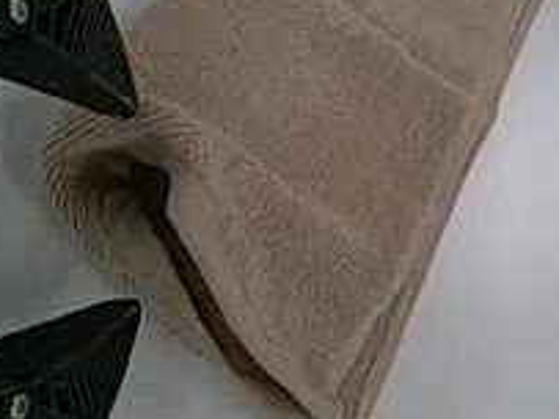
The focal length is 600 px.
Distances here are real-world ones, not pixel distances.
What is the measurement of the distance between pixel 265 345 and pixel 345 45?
0.520ft

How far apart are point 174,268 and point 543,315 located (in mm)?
187

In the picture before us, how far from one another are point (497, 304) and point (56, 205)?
0.655 ft

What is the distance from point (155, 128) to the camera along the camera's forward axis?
0.196 meters

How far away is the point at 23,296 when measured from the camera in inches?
8.54

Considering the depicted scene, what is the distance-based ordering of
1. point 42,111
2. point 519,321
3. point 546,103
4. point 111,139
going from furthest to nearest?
point 546,103 → point 519,321 → point 42,111 → point 111,139

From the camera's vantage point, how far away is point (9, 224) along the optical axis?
22.3cm

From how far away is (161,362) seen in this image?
0.224 meters

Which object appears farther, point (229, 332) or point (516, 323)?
point (516, 323)

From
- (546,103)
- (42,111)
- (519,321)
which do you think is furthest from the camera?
(546,103)

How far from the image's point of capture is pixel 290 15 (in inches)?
11.41

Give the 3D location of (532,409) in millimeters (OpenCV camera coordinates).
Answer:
(118, 94, 267)

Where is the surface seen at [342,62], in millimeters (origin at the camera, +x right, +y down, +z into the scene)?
(32, -72, 291)

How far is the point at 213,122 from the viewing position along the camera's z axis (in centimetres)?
25.5

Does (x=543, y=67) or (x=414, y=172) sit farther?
(x=543, y=67)

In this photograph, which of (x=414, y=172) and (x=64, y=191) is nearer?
(x=64, y=191)

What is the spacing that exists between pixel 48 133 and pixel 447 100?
0.626ft

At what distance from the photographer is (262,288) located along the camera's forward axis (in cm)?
23.2

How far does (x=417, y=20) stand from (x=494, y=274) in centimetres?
14.5

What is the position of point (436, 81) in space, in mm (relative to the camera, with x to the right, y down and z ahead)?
(84, -68, 310)

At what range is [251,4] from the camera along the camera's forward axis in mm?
284

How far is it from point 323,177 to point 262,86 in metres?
0.049

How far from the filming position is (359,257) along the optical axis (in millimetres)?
254
